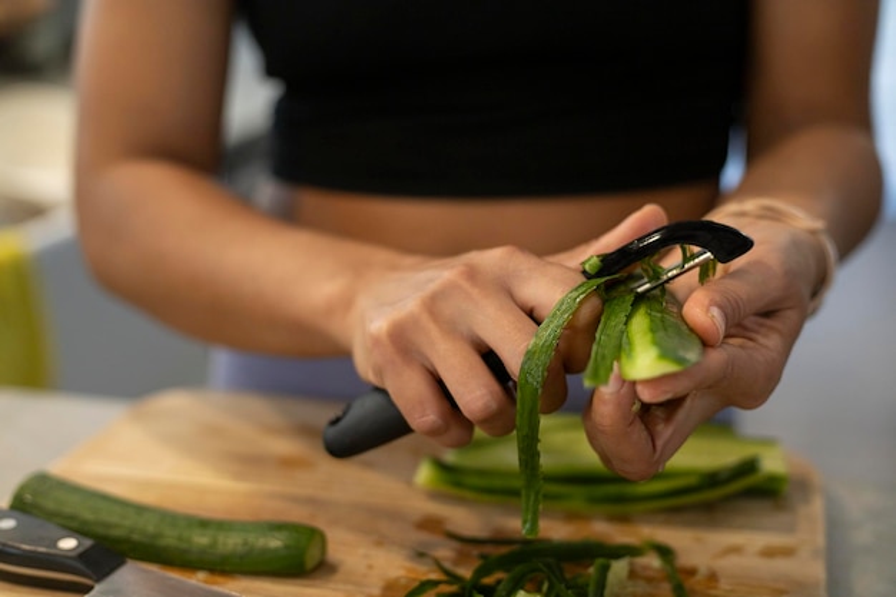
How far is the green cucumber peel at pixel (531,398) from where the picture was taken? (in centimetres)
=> About 74.6 cm.
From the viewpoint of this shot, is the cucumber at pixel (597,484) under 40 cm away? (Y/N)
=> N
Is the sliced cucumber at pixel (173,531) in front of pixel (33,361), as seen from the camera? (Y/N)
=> Y
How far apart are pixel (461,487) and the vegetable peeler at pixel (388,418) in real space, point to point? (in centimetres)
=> Somewhere around 12.0 cm.
